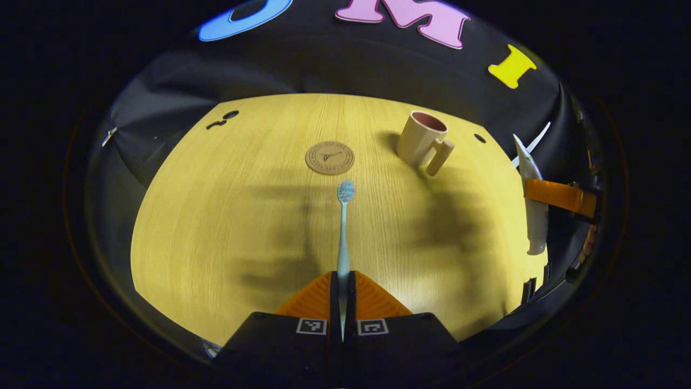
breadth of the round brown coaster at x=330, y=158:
9.0 centimeters
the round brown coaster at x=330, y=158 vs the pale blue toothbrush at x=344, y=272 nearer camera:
the pale blue toothbrush
